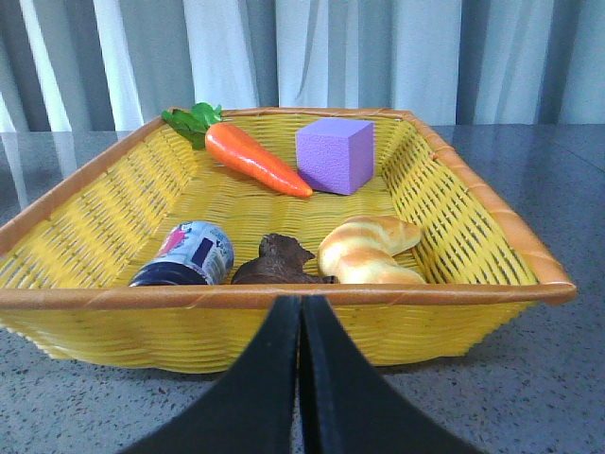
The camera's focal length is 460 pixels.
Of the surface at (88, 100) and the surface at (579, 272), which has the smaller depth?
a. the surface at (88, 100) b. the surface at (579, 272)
b.
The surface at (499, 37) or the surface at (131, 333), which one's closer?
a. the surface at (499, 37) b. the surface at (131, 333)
b.
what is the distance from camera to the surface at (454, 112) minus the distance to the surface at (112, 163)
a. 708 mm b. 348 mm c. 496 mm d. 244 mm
b.
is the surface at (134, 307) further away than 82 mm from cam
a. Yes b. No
a.
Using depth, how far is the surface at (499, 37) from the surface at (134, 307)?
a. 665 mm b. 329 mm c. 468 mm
a.
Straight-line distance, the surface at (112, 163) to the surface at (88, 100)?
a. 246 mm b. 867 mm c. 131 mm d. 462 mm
d.
